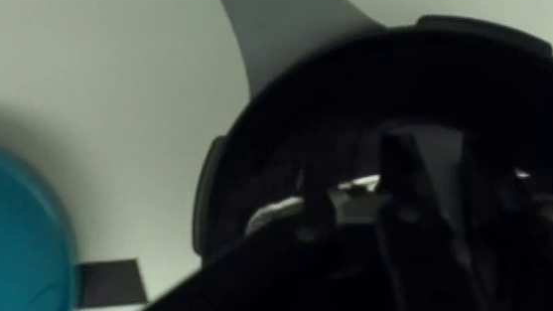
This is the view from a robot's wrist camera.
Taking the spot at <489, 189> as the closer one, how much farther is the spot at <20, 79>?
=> 14.4 cm
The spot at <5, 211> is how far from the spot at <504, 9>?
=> 21.6 cm
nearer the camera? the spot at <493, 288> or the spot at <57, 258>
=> the spot at <493, 288>
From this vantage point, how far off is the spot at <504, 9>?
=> 29.9 cm
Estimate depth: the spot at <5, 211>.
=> 28.6 cm
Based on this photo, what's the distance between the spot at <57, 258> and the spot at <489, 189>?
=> 19.6 cm
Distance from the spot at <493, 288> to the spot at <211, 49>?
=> 17.9 cm
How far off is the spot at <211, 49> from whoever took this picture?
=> 29.0 cm
